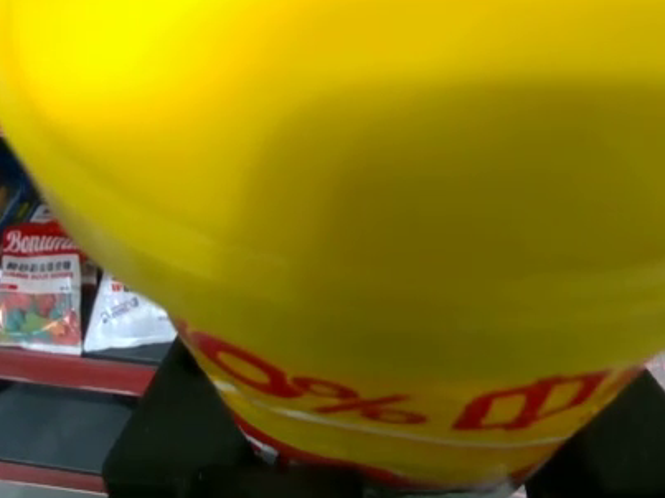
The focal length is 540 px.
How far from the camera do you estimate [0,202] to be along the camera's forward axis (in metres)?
0.729

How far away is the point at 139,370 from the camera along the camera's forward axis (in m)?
0.635

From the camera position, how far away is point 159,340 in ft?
2.095

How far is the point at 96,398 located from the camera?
1004 millimetres

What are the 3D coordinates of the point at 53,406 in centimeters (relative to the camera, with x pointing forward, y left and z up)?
(99.7, 51.1, -28.9)

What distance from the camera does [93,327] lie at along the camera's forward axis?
2.112 feet

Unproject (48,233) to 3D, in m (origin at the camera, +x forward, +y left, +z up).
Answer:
(0.686, 0.361, 0.020)

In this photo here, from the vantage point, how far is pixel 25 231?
0.695m

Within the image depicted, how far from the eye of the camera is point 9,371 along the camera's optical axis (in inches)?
26.13

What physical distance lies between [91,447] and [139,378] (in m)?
0.422

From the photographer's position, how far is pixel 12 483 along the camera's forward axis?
1.009m

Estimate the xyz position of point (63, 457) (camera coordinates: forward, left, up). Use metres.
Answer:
(0.955, 0.471, -0.365)

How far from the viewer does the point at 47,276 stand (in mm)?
659
